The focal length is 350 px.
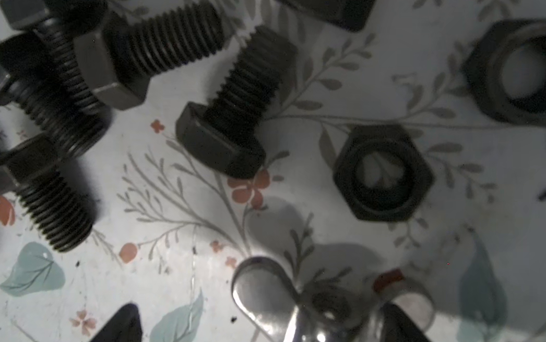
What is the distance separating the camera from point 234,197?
0.357 ft

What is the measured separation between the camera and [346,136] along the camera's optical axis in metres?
0.096

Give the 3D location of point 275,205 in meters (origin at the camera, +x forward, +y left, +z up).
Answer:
(0.107, 0.000, -0.009)

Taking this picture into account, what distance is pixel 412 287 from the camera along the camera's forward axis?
0.104m

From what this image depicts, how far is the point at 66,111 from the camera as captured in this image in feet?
0.323

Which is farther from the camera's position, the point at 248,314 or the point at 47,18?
the point at 248,314

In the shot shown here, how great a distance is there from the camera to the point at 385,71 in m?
0.088

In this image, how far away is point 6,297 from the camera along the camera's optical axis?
14.4cm

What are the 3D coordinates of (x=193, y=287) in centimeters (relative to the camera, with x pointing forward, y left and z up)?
(12.2, 2.7, -3.6)

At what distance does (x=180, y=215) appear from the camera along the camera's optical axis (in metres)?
0.115

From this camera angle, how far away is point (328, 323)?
9.8 cm

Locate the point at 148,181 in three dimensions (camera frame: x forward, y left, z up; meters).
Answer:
(0.113, 0.040, -0.003)

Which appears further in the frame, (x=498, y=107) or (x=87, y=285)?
(x=87, y=285)

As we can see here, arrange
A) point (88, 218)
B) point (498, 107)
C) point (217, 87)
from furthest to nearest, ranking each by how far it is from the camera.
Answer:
point (88, 218)
point (217, 87)
point (498, 107)

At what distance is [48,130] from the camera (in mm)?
99

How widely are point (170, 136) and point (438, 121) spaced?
2.98 inches

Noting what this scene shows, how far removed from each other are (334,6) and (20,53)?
8.3cm

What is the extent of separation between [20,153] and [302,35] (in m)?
0.085

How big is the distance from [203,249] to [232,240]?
0.011 metres

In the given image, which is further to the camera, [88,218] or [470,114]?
[88,218]

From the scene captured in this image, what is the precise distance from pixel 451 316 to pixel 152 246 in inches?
3.66

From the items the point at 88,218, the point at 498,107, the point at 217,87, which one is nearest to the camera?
the point at 498,107

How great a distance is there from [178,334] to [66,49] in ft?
0.313
